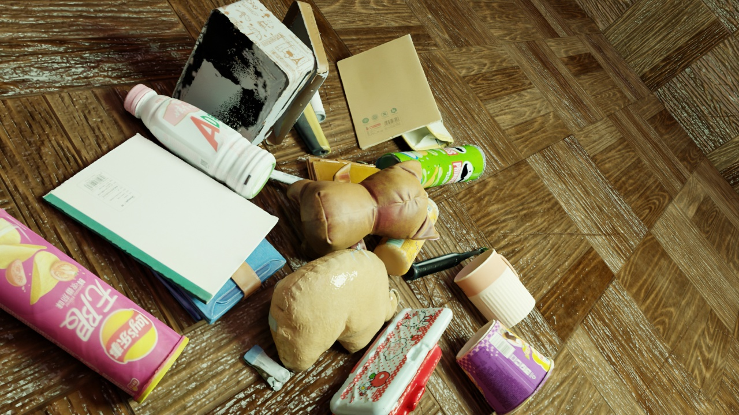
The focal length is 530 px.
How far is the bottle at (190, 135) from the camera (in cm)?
67.6
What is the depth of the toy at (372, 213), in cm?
72.8
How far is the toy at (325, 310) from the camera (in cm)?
65.6
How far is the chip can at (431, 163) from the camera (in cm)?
94.2
